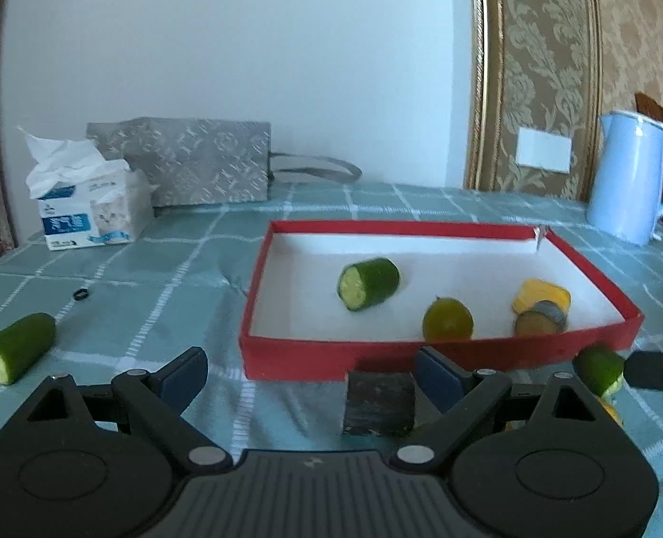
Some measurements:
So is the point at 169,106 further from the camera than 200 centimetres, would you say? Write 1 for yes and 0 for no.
0
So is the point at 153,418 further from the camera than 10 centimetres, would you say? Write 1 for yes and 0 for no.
0
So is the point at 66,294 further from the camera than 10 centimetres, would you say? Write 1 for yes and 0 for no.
1
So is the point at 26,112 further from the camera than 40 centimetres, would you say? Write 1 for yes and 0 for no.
1
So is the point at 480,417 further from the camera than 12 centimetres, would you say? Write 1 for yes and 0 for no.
0
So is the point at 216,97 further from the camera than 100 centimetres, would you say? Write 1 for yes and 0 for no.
0
